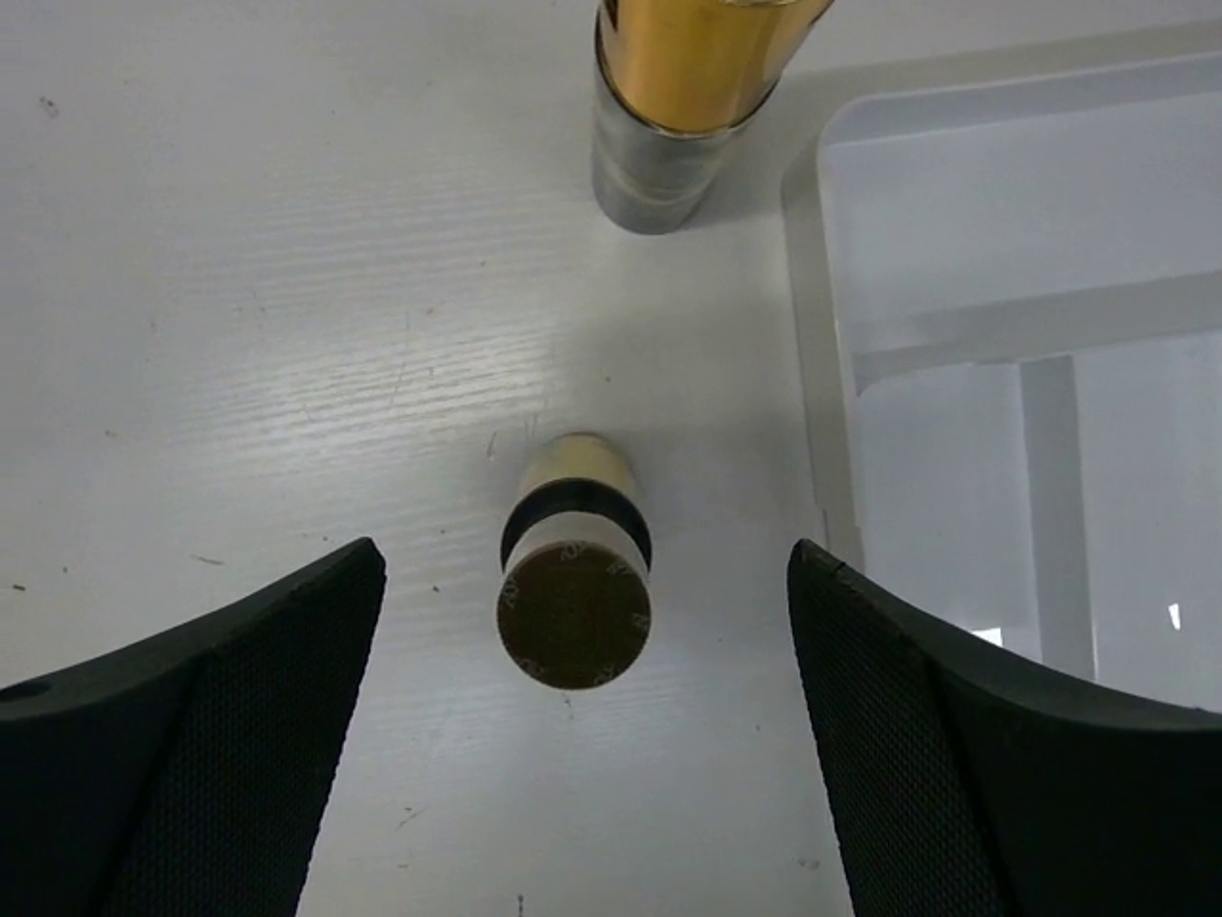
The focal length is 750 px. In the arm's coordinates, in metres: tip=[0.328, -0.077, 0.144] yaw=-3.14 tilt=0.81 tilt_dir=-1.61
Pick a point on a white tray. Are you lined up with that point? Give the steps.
White tray: at (1007, 243)
Going straight down, the gripper lands at: (580, 549)
Gap right in the image ≈ 0.156 m
Gap up in the image ≈ 0.092 m
Image right, in the arm's axes = (cos(yaw), sin(yaw)) = (cos(-3.14), sin(-3.14)) = (-1.000, -0.002)
Image up, in the arm's axes = (-sin(yaw), cos(yaw)) = (0.002, -1.000)
Move = gap right × image right + gap up × image up = 0.156 × (-1.000, -0.002) + 0.092 × (0.002, -1.000) = (-0.156, -0.092) m
New position = tip + move = (0.328, -0.077) + (-0.156, -0.092) = (0.172, -0.169) m
Distance to move = √((-0.156)² + (-0.092)²) = 0.181 m
Lined up (within 0.02 m)? 0.181 ≥ 0.02, so no
